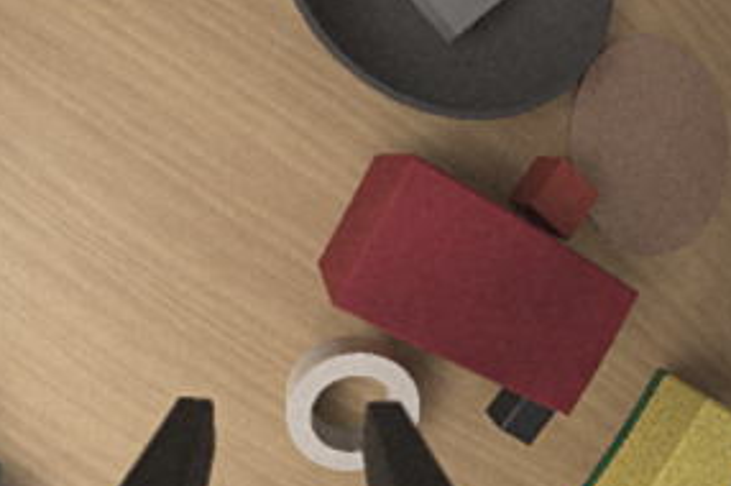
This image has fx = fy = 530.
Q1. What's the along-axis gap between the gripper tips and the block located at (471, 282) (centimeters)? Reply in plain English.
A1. Still 4.4 cm.

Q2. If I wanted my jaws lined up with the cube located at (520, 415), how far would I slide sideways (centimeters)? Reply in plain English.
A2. Approximately 8.9 cm to the right.

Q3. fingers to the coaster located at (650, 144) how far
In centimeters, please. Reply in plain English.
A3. That's about 19.1 cm.

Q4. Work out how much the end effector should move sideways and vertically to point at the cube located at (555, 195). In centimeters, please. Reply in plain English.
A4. 9.3 cm to the right and 3.3 cm up to line up with the cube located at (555, 195).

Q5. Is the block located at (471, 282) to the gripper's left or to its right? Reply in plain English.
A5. That's right.

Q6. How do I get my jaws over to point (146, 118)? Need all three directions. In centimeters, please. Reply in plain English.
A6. Estimate: 5.3 cm to the left, 5.8 cm up and 10.1 cm forward.

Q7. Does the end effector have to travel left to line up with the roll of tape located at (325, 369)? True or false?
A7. False.

